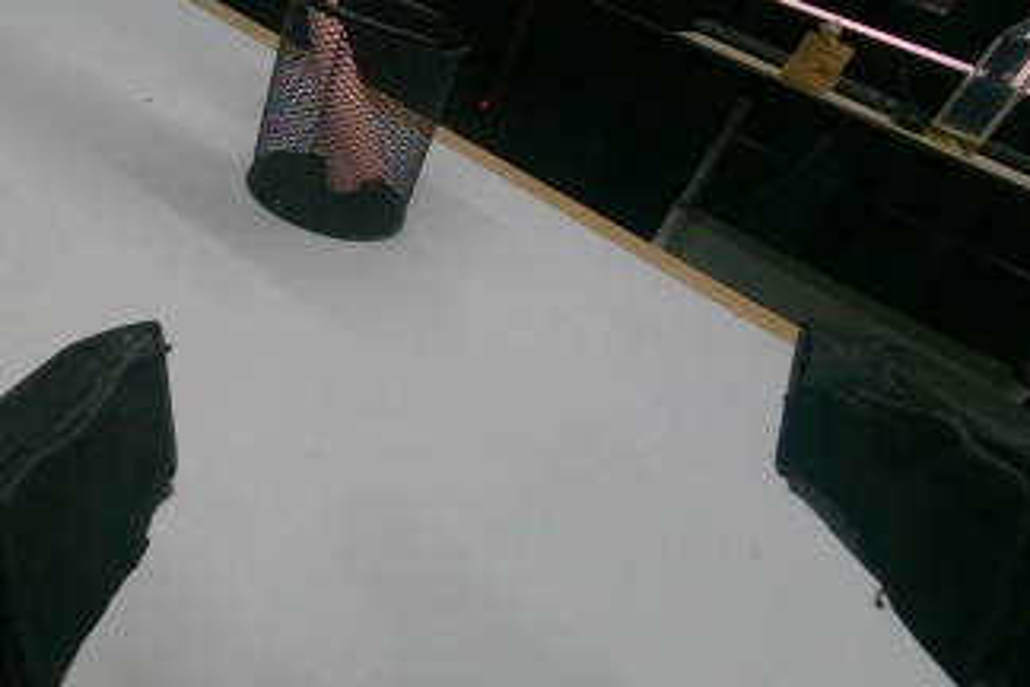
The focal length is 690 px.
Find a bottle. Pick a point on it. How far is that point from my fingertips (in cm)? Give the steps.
Where the fingertips would meet: pixel (472, 345), depth ~ 11.2 cm
Bottle: pixel (1022, 52), depth ~ 103.6 cm
Forward = object depth - fingertip depth = 103.6 - 11.2 = 92.4 cm
Right of the fingertips ~ 90.1 cm
Down from the fingertips ~ -38.7 cm
Total distance = sqrt(forward**2 + right**2 + down**2) = sqrt(92.4**2 + 90.1**2 + (-38.7)**2) = 134.7 cm
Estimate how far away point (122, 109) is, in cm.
36.5
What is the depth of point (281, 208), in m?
0.325
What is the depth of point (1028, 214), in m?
0.912
